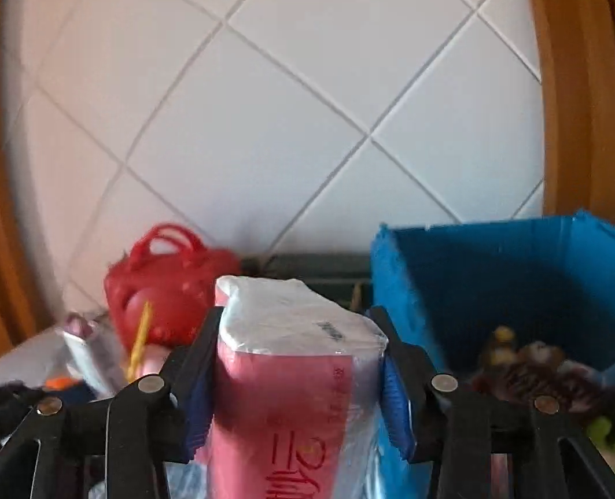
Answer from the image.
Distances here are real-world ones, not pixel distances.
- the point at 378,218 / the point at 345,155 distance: 0.162 m.
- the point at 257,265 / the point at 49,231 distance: 0.642 m.
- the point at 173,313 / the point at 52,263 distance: 0.570 m.
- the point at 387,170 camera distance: 0.764 m.
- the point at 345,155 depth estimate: 0.756 m.
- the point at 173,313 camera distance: 0.640 m.
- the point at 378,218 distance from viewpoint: 0.802 m.
